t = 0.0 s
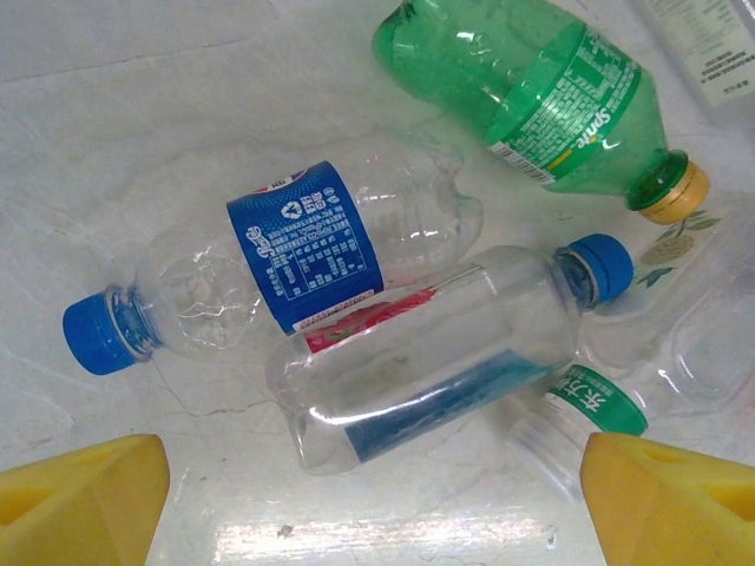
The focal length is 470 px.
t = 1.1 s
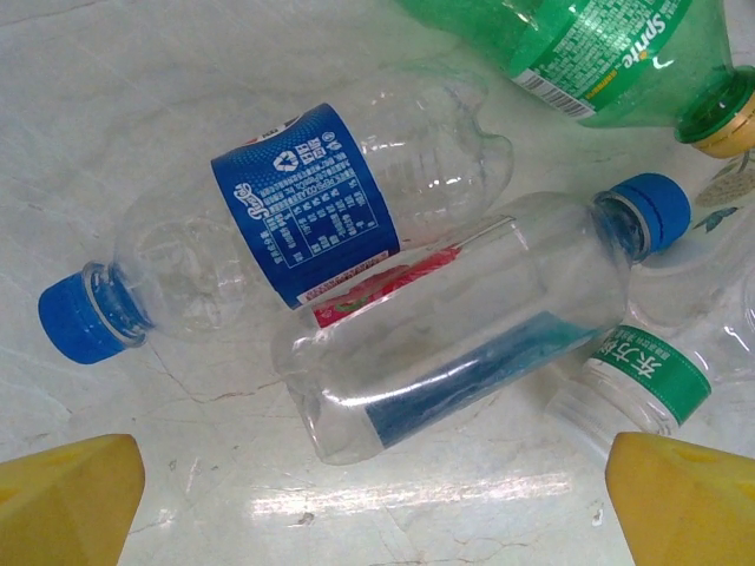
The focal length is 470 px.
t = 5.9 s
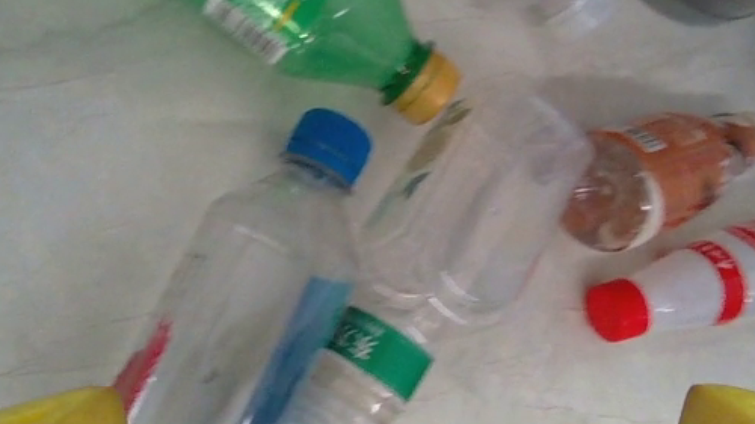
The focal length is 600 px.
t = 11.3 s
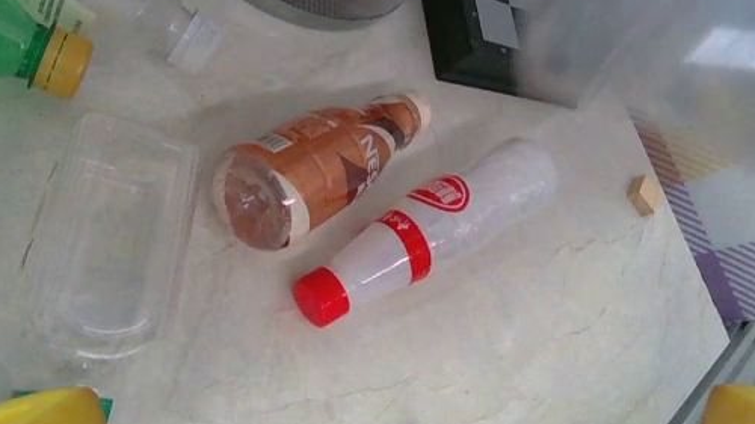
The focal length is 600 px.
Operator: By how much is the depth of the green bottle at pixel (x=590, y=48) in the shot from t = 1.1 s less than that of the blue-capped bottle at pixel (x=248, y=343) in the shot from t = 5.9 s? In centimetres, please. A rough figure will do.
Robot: 3cm
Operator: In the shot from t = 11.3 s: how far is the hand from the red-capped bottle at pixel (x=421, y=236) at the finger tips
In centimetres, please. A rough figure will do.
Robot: 26cm
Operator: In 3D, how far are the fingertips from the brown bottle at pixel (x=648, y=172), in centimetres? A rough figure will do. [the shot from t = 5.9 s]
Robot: 20cm
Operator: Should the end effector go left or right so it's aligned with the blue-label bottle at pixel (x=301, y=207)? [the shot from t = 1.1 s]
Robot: left
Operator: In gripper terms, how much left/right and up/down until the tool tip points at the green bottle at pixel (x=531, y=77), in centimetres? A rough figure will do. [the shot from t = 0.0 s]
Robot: right: 6cm; up: 7cm
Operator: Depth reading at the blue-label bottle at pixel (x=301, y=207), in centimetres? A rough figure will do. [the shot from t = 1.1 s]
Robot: 13cm
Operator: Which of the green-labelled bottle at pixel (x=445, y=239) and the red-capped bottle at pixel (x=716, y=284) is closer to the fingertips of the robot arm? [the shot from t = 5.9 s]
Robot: the green-labelled bottle
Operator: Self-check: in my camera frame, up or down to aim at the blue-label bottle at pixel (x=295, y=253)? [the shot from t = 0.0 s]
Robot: up
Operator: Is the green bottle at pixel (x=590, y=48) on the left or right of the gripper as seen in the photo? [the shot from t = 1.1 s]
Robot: right
